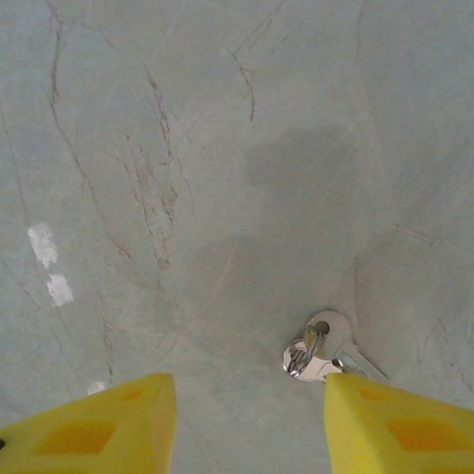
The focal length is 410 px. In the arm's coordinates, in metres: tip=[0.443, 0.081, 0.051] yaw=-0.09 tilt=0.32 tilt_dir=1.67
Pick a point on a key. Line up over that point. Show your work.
Key: at (323, 352)
Spot straight below the gripper: (255, 340)
Error right in the image ~ 0.020 m
Error up in the image ~ -0.003 m
Image right, in the arm's axes = (cos(yaw), sin(yaw)) = (cos(-0.09), sin(-0.09)) = (0.996, -0.090)
Image up, in the arm's axes = (-sin(yaw), cos(yaw)) = (0.090, 0.996)
Move = error right * image right + error up * image up = 0.020 * (0.996, -0.090) + (-0.003) * (0.090, 0.996) = (0.020, -0.005) m
Target = tip + move = (0.443, 0.081) + (0.020, -0.005) = (0.463, 0.076) m
Length of the move = sqrt(0.020**2 + (-0.005)**2) = 0.021 m
Lined up to begin with (within 0.02 m)? 0.021 >= 0.02, so no
